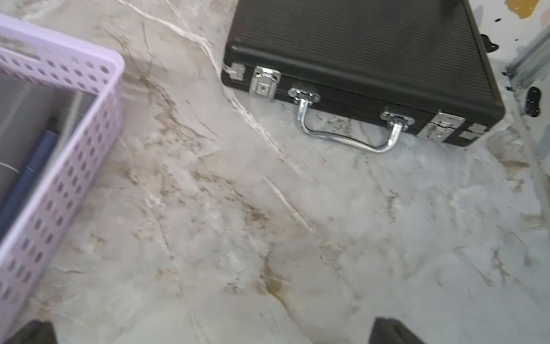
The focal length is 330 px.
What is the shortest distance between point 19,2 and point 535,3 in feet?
2.252

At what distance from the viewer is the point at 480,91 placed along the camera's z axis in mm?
385

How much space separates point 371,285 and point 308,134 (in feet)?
0.503

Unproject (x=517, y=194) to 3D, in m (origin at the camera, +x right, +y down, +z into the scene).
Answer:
(0.254, 0.020, 0.417)

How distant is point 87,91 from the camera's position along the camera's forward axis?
30.0 cm

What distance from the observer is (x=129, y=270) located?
27.2 cm

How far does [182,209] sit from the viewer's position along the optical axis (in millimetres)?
309

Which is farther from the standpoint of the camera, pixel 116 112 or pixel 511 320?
pixel 511 320

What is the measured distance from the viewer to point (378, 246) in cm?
34.3

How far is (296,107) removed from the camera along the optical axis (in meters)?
0.400

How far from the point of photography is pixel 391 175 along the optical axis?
1.272ft

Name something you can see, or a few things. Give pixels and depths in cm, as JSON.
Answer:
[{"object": "case", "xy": [359, 26], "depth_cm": 39.7}]

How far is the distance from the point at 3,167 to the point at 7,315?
98 mm

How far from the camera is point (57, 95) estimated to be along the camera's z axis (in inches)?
9.57

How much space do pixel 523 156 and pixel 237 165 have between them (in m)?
0.339

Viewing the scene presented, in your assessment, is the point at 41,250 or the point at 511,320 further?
the point at 511,320

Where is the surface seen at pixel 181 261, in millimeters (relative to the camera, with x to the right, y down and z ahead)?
(-83, 72, 287)

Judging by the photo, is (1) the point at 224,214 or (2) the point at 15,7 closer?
(1) the point at 224,214
